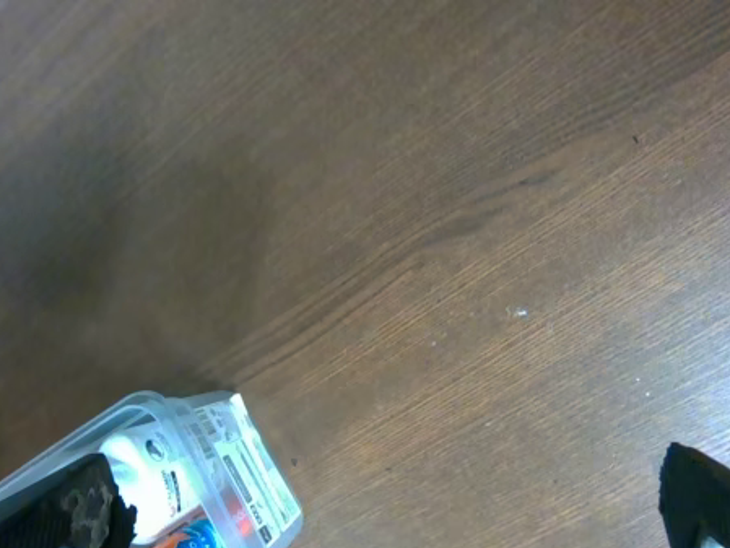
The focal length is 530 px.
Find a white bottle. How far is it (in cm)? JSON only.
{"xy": [150, 477], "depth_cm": 28.7}
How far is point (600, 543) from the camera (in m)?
0.315
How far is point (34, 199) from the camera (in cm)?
43.2
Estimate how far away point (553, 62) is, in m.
0.329
